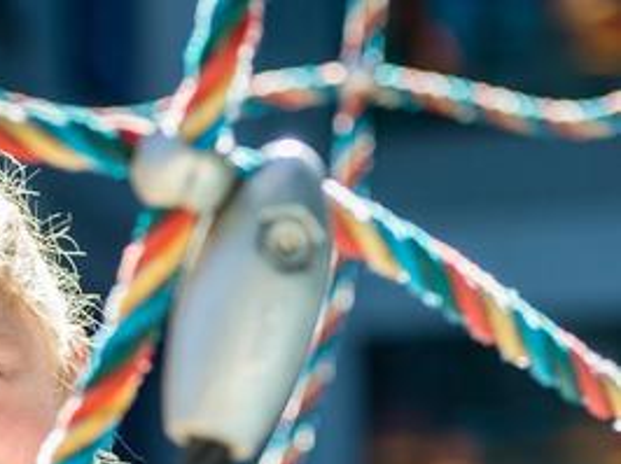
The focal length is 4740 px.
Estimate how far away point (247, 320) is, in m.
1.351
